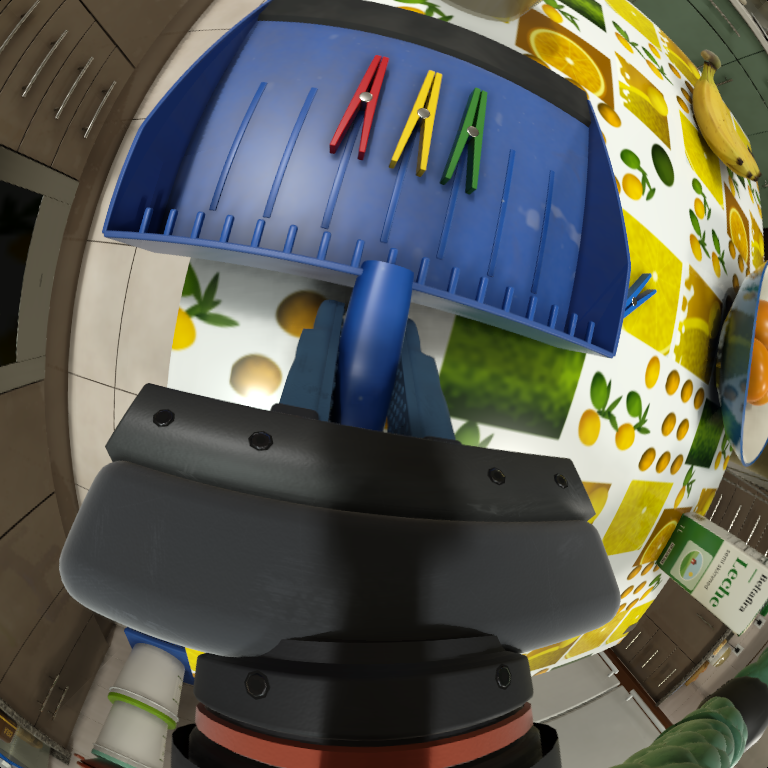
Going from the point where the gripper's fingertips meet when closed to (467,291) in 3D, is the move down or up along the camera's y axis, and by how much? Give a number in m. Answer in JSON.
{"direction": "up", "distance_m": 0.022}

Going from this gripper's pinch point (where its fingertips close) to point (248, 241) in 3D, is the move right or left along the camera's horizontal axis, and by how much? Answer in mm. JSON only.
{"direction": "left", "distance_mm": 58}

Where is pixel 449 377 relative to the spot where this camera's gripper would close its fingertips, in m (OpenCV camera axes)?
(0.048, 0.023, 0.044)

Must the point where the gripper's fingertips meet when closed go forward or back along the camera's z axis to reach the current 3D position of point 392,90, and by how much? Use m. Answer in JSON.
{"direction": "back", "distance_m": 0.018}

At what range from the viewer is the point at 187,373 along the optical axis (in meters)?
0.168

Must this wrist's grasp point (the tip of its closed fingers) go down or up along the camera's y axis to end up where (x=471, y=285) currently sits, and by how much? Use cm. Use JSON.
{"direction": "up", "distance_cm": 2.6}

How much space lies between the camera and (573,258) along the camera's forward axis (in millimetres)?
170

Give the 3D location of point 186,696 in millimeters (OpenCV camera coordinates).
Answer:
(-946, 1497, 833)

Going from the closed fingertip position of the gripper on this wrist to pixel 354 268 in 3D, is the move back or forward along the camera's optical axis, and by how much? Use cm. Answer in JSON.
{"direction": "back", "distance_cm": 4.0}

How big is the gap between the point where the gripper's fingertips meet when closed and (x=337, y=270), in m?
0.043

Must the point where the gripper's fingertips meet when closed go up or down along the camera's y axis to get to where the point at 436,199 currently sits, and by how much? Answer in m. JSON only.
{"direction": "up", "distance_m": 0.070}

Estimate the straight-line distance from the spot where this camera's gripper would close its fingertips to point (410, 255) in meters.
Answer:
0.044

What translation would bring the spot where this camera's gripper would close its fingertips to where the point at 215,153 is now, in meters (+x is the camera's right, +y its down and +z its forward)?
(-0.080, -0.095, -0.024)

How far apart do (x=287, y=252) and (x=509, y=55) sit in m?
0.222

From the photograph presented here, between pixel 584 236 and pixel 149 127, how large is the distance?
9.55 inches

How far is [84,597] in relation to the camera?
26 millimetres

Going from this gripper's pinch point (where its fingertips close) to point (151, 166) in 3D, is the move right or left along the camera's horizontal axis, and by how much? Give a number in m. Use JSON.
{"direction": "left", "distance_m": 0.099}

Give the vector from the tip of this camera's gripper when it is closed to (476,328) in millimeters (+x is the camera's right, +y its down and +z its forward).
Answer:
(65, -7, 40)

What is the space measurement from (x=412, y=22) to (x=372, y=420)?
0.252 meters

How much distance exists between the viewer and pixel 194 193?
0.425 feet
